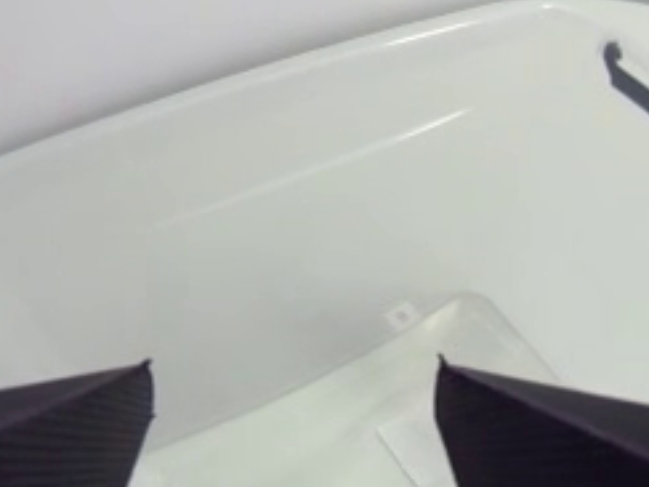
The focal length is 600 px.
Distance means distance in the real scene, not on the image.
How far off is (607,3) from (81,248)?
715mm

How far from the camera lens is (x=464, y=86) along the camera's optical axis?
241mm

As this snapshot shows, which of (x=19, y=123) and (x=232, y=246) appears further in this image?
(x=19, y=123)

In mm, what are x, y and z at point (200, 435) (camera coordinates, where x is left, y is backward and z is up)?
(62, -291, -98)

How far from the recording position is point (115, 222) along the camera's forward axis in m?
0.189

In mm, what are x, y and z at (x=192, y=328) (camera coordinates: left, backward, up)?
(74, -331, -48)

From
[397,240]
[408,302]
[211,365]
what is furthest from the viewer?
[397,240]

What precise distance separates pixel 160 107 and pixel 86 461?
0.126 metres

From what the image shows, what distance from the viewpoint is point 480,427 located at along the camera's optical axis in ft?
0.291

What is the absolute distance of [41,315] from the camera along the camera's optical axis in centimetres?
19.0

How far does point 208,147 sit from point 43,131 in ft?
1.027

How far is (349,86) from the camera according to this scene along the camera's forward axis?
20.9 cm

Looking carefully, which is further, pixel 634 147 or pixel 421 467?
pixel 634 147

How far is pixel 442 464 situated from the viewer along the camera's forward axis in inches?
11.29

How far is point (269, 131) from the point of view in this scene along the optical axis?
202 millimetres

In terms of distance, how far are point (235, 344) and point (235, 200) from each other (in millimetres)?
136

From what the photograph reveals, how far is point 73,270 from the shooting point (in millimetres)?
190

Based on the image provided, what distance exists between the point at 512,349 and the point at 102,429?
291 millimetres

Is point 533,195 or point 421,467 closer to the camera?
point 421,467

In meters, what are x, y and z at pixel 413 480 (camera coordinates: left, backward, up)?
(-0.045, -0.281, -0.117)

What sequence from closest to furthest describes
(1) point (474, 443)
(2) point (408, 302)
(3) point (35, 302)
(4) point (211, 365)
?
(1) point (474, 443) < (3) point (35, 302) < (4) point (211, 365) < (2) point (408, 302)

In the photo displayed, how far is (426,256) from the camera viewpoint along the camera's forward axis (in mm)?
375

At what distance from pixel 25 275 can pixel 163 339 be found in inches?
6.07
